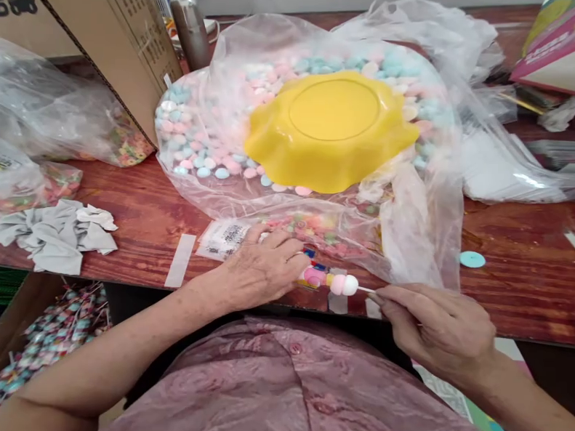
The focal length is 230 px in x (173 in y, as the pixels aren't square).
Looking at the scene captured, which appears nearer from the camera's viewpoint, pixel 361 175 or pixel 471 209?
pixel 361 175

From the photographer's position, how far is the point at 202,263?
0.334m

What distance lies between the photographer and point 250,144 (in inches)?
13.89

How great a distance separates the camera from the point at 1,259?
0.300m

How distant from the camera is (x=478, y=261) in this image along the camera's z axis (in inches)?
14.48

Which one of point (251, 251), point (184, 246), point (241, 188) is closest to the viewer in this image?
point (251, 251)

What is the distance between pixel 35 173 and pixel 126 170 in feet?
0.446

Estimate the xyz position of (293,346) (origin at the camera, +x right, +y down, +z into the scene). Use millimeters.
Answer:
(4, 192, 271)

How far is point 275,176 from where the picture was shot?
0.366 metres

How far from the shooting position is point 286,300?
12.63 inches

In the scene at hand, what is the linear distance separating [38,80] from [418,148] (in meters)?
0.565

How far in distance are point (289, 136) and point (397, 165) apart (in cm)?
16.0

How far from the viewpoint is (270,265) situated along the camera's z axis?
242mm

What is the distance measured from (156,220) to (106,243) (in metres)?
0.086

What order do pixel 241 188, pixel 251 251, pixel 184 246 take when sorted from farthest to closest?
pixel 241 188
pixel 184 246
pixel 251 251

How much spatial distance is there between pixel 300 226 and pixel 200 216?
0.165m

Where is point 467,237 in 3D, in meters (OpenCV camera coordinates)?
(0.255, 0.040, 0.394)

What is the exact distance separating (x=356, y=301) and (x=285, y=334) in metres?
0.110

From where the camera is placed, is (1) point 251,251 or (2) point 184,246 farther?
(2) point 184,246

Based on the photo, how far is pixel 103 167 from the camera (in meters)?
0.391

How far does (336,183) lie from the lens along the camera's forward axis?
361 mm

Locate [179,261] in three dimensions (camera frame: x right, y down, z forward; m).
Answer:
(-0.164, 0.093, 0.327)

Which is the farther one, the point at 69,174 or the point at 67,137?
the point at 69,174
